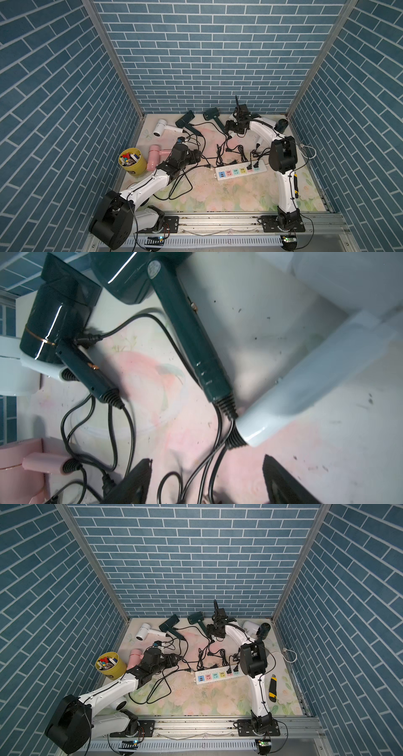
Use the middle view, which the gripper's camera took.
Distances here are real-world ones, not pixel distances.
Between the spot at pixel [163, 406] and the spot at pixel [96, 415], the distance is 6.4 inches.
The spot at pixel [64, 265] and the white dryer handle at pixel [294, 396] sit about 13.3 inches from each other.
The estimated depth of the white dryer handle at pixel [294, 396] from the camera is 4.7 inches.
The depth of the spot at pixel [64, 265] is 8.1 inches.
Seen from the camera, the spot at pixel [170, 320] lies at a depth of 6.1 inches.
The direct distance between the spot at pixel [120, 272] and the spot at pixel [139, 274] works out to 0.8 inches.
